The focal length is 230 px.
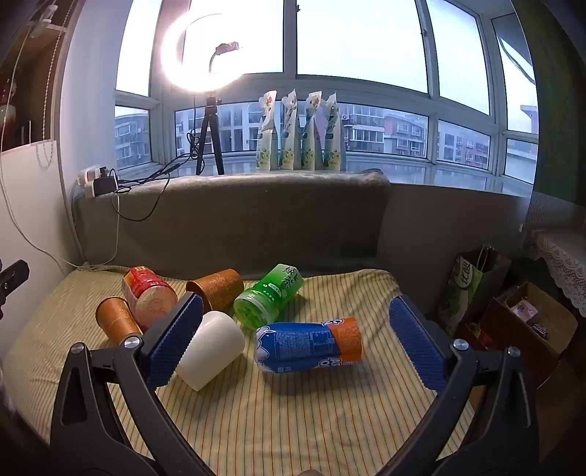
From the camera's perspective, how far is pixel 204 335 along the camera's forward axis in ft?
0.722

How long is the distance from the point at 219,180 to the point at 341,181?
9.33 inches

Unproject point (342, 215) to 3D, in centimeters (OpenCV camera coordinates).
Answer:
(9.7, -3.4, 44.7)

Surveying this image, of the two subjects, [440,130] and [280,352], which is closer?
[280,352]

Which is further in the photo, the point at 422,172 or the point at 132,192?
the point at 422,172

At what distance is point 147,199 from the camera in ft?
1.325

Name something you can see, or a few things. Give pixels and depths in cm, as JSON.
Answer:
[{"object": "brown paper cup", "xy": [117, 319], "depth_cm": 22.6}, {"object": "red-and-white cup", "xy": [148, 295], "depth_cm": 26.5}, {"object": "blue-and-orange cup", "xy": [310, 345], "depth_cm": 22.1}, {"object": "white cup", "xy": [210, 349], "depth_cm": 21.3}, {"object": "green cup", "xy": [268, 297], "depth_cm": 30.0}, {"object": "tripod", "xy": [212, 115], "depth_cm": 45.6}]

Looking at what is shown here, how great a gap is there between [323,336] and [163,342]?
19.4 centimetres

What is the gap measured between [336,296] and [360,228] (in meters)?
0.163

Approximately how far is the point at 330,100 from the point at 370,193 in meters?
0.277

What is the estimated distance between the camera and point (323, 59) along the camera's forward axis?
0.931 meters

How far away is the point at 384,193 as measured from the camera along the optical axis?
431 millimetres

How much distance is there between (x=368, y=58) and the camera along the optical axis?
92.6 centimetres

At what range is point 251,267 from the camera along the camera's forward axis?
0.472m

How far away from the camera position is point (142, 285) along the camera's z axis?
0.272 metres

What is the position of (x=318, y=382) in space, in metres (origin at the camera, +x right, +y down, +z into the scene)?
(0.028, 0.177, 0.222)

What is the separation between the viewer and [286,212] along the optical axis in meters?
0.437
